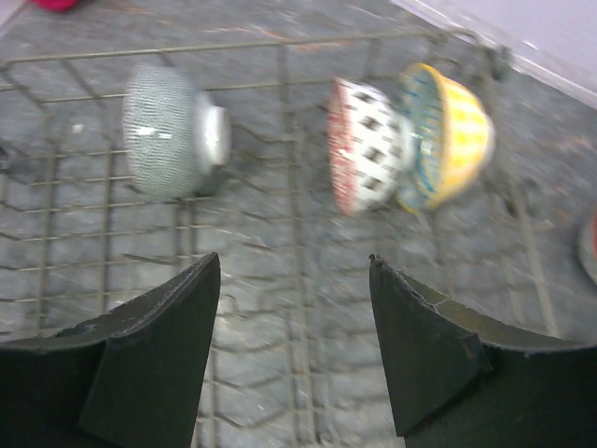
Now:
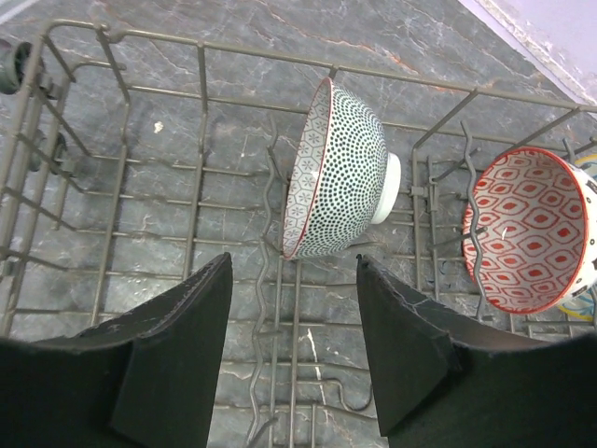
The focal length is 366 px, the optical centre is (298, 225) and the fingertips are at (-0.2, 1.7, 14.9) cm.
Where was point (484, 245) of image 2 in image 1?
[348, 171]
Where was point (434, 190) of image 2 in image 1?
[300, 133]
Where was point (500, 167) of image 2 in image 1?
[336, 101]
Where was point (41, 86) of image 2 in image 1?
out of view
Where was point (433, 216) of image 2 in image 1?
[300, 155]
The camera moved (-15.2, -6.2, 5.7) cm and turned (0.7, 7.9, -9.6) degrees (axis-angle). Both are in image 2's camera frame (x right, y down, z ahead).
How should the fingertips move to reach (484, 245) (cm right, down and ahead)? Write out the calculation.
In image 1: (348, 171)
Lens distortion: small
With the camera's turn undone = (348, 171) rotated by (-0.7, -7.9, 9.6) degrees = (305, 181)
Shift in x = 305 - 484 = -179 px
Pixels from centre = 305 - 298 = 7 px
Depth = (focal length * move right - pixels from centre * move ahead) / shift = (366 * (-15.2) - 7 * 5.7) / (-179) = (-5563.2 - 39.9) / (-179) = -5603.1 / (-179) = 31.3 cm
Right of the camera: about 16.1 cm
Down from the camera: about 1.8 cm
From the fingertips = (right, down, depth) - fingertips = (16.1, 1.8, 31.3) - (-0.2, 1.7, 14.9) = (16.3, 0.1, 16.4) cm
Between the fingers? no
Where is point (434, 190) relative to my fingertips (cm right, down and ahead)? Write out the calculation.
In image 1: (300, 133)
Lens distortion: small
With the camera's turn undone = (300, 133) rotated by (-0.7, -7.9, 9.6) degrees = (265, 135)
Shift in x = 265 - 434 = -169 px
Pixels from centre = 265 - 298 = -33 px
Depth = (focal length * move right - pixels from centre * move ahead) / shift = (366 * (-15.2) - (-33) * 5.7) / (-169) = (-5563.2 - (-188.1)) / (-169) = -5375.1 / (-169) = 31.8 cm
Right of the camera = (x - centre x) * depth / focal length = (434 - 298) * 31.8 / 366 = 11.8 cm
Down from the camera = (y - centre y) * depth / focal length = (190 - 225) * 31.8 / 366 = -3.0 cm
From the fingertips = (right, down, depth) - fingertips = (11.8, -3.0, 31.8) - (-0.2, 1.7, 14.9) = (12.0, -4.7, 16.9) cm
Between the fingers? no
